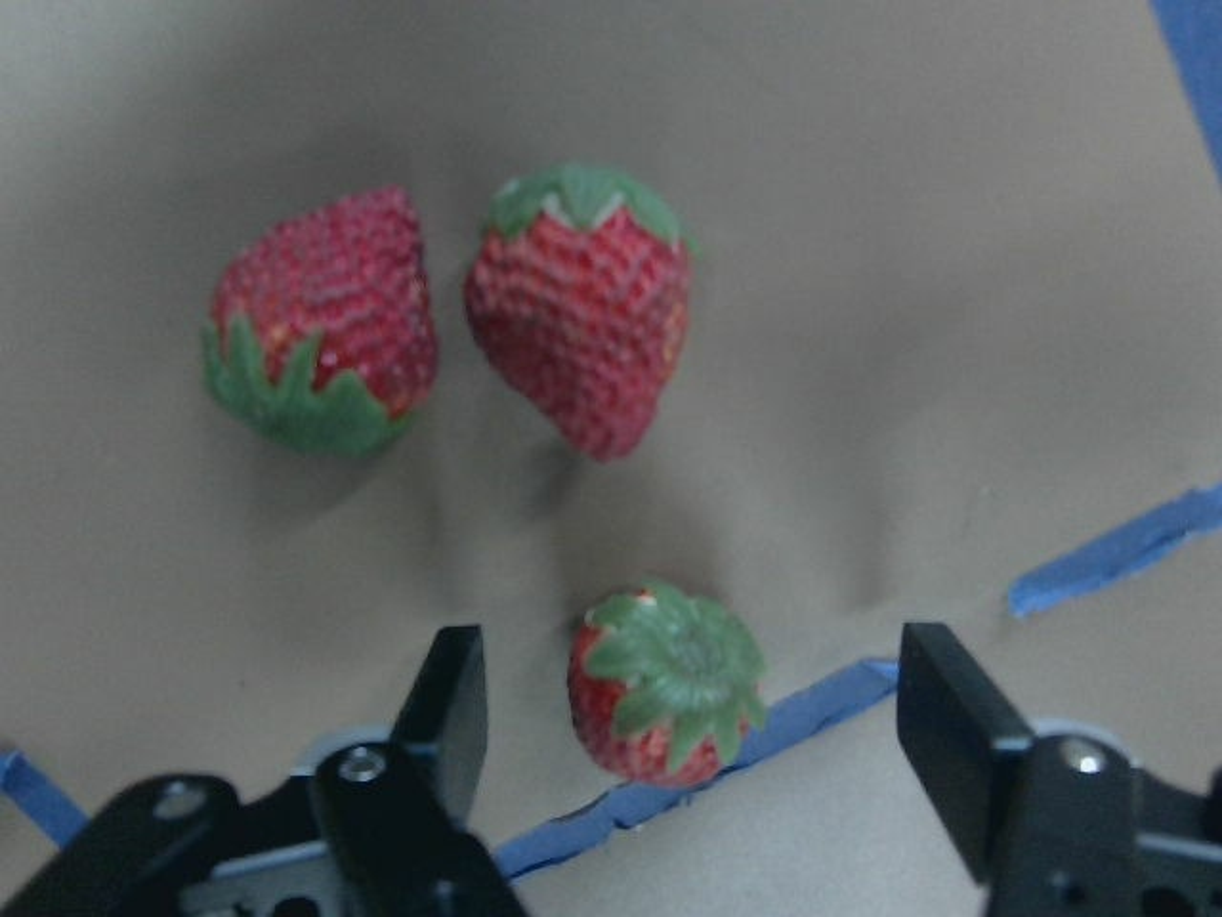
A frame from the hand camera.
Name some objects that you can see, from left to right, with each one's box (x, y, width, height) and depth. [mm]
1. blue tape strip: [0, 751, 88, 95]; 167 mm
2. red strawberry: [204, 187, 233, 268]; 115 mm
3. red strawberry: [464, 164, 227, 296]; 113 mm
4. blue tape strip: [495, 661, 402, 220]; 163 mm
5. red strawberry: [567, 581, 199, 206]; 133 mm
6. blue tape strip: [1008, 485, 214, 132]; 155 mm

